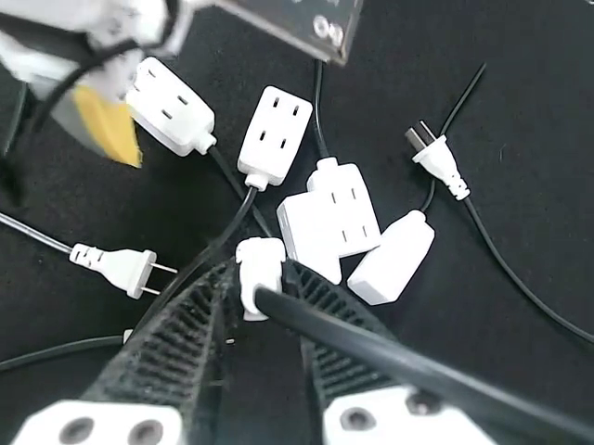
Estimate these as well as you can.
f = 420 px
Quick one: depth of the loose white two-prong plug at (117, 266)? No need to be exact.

~8 inches

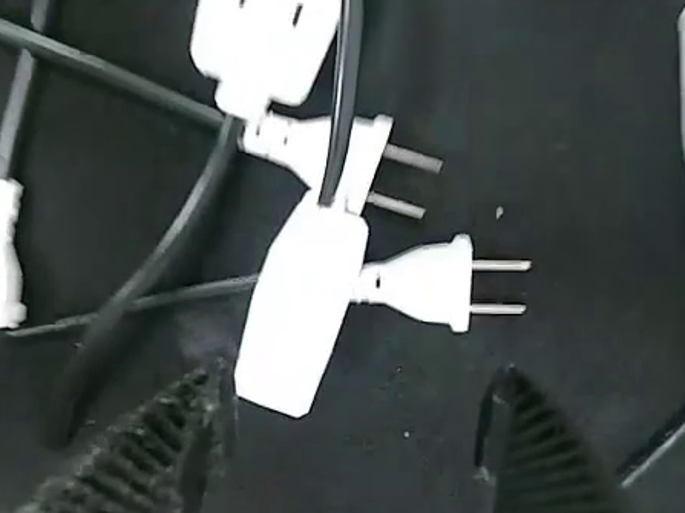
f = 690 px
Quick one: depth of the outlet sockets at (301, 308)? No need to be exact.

~7 inches

